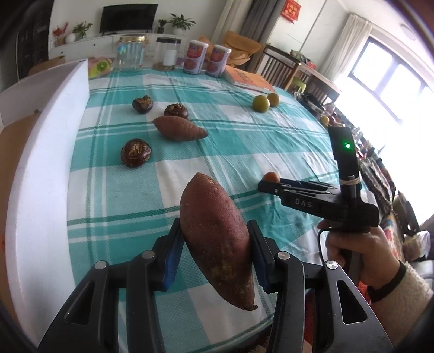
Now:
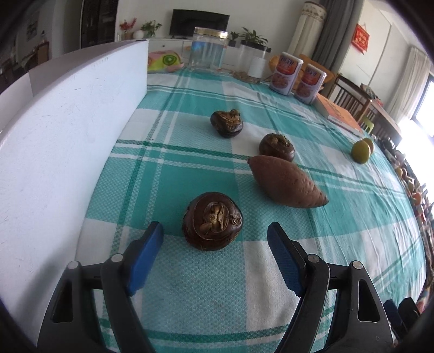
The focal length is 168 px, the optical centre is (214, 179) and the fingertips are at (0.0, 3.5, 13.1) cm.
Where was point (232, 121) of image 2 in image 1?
[145, 102]
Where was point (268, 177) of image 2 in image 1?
[163, 126]
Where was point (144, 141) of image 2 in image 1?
[95, 126]
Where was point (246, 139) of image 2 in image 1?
[156, 112]
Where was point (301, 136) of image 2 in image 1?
[201, 102]
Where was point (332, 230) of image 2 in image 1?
[220, 152]
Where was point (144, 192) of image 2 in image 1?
[100, 150]
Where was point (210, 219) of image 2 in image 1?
[132, 148]
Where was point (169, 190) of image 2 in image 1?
[113, 146]
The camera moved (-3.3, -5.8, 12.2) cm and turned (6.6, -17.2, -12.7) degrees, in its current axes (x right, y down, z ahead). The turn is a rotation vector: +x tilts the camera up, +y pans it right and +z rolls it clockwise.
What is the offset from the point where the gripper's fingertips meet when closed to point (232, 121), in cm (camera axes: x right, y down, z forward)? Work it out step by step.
Match in image 1: (145, 102)
Lens distortion: too large to triangulate
Depth by eye ~ 19.6 cm
Right of the camera ~ 2.1 cm
Down from the camera ~ -7.2 cm
Offset = (right, down, depth) - fingertips = (2.1, -7.2, 19.6) - (0.0, 3.5, 13.1) = (2.1, -10.7, 6.5) cm
Between the fingers? no
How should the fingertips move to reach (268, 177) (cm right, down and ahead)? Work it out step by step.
Match in image 1: (163, 126)
Lens distortion: too large to triangulate
Depth by eye ~ 13.9 cm
Right of the camera ~ 4.7 cm
Down from the camera ~ -0.2 cm
Offset = (right, down, depth) - fingertips = (4.7, -0.2, 13.9) - (0.0, 3.5, 13.1) = (4.7, -3.7, 0.8) cm
Between the fingers? no
